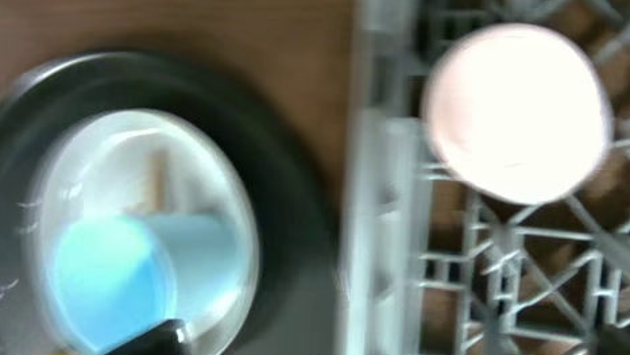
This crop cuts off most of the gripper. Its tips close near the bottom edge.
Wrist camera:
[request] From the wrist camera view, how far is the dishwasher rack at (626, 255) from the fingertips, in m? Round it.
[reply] 0.13 metres
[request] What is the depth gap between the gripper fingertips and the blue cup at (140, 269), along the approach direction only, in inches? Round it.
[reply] 5 inches
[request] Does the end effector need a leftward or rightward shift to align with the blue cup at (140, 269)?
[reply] Left
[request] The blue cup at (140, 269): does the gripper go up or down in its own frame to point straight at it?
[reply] Down
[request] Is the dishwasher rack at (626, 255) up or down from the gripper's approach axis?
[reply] Down
